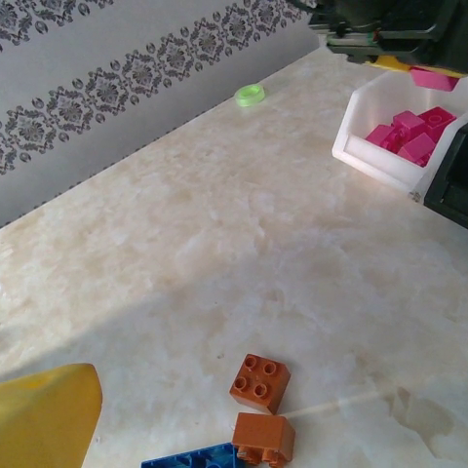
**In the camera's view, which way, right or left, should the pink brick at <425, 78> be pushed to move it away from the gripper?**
right

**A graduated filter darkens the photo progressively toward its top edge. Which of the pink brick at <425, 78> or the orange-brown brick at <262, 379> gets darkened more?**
the pink brick

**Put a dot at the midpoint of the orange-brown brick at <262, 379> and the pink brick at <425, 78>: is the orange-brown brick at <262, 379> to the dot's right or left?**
left

